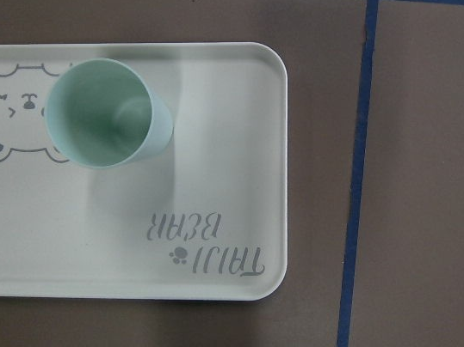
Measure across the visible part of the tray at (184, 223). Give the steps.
Real span ≈ 22.5 cm
Edge pixels: (142, 44), (142, 297)
Span in the image = 297 − 44 = 253 px
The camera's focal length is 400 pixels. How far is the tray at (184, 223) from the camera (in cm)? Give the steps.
Distance from the camera = focal length × real span / span in the image = 400 × 22.5 / 253 = 35.6 cm
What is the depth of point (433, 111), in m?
0.350
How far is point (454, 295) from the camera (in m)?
0.345
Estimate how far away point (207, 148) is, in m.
0.354
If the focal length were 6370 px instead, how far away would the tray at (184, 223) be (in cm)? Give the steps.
Distance from the camera = focal length × real span / span in the image = 6370 × 22.5 / 253 = 566.5 cm
